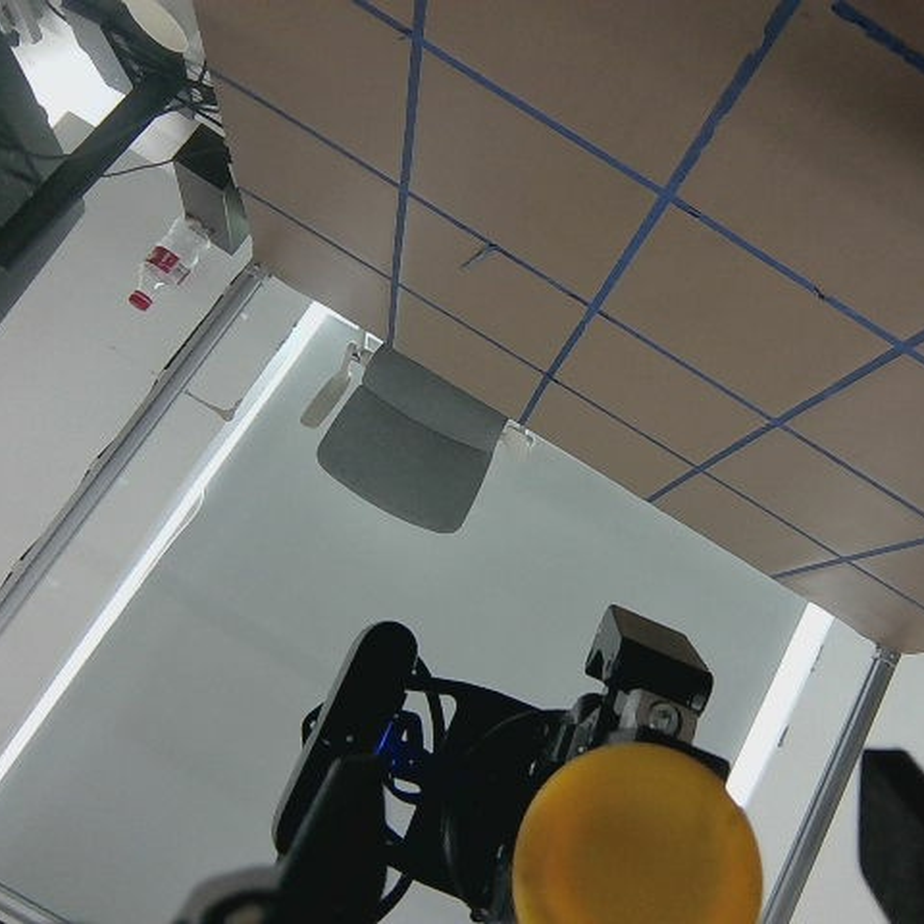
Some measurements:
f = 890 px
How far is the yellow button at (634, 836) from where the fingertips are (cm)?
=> 1.2 cm
